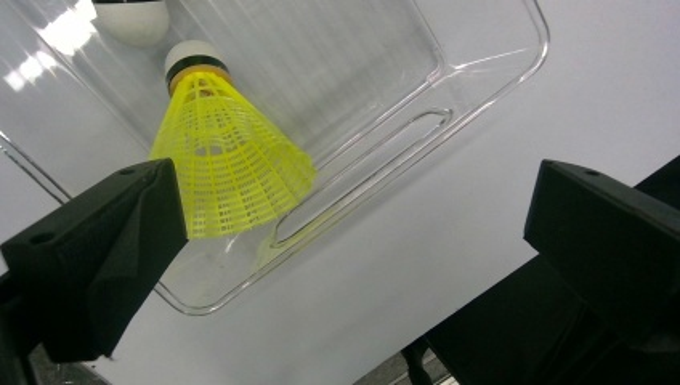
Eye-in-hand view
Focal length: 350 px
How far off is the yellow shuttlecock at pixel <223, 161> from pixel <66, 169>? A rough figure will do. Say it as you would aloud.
ten centimetres

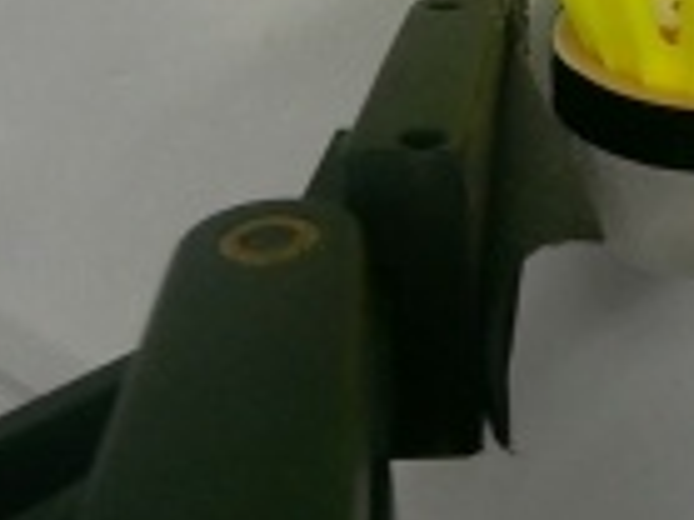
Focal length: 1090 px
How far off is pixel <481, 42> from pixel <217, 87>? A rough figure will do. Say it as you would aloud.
four centimetres

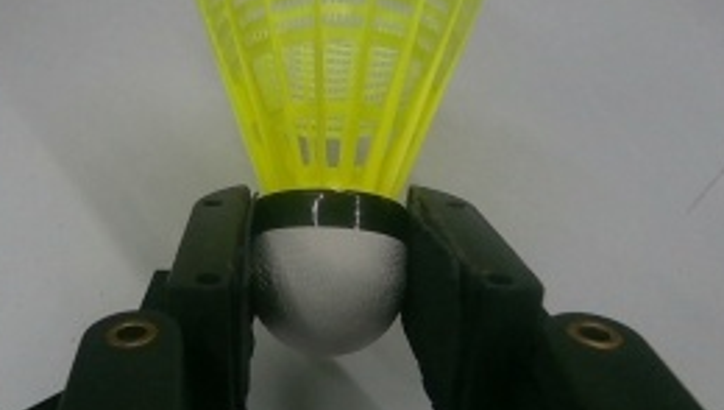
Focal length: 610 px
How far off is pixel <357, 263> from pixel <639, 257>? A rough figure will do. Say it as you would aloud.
ten centimetres

